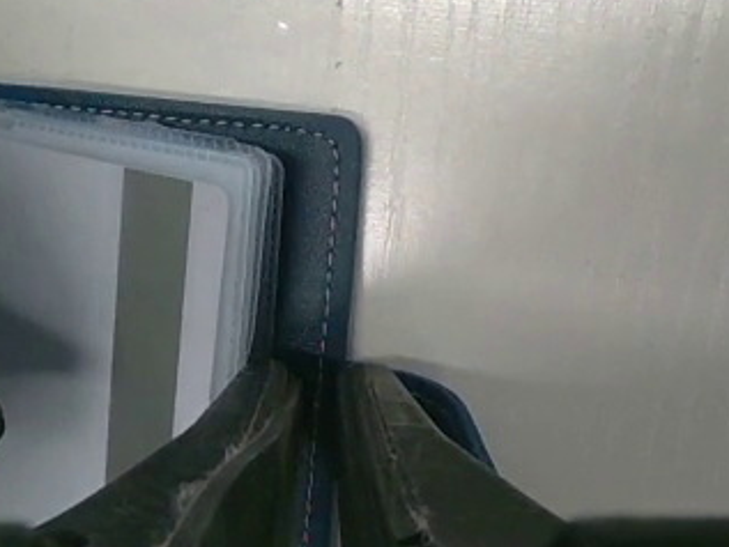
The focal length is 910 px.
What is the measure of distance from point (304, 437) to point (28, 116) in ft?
0.234

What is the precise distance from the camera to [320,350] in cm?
14.8

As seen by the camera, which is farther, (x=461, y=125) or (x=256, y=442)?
(x=461, y=125)

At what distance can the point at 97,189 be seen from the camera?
0.473ft

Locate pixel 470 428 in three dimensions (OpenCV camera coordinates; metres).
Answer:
(0.017, 0.025, 0.148)

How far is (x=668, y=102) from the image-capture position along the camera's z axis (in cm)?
13.0

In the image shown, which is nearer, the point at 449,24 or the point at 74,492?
the point at 449,24

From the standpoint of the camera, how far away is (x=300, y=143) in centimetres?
14.4

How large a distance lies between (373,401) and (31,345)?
68 mm

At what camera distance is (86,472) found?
0.509 ft

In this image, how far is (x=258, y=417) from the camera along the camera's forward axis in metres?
0.113

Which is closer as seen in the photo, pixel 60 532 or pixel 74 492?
pixel 60 532

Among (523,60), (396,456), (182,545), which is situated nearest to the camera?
(182,545)

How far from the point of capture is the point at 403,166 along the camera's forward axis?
14.3 cm

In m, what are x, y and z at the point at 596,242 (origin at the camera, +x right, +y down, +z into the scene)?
(0.035, -0.005, 0.137)

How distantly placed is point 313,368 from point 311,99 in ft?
0.143

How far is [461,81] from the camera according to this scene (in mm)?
137

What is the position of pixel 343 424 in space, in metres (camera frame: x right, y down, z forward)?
(-0.003, 0.022, 0.129)

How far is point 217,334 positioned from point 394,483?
5.9 centimetres

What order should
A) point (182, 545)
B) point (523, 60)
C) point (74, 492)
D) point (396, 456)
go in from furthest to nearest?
point (74, 492)
point (523, 60)
point (396, 456)
point (182, 545)

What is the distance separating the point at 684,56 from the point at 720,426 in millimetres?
55

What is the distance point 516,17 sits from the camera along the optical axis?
0.133m

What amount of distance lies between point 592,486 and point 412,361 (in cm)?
3.5
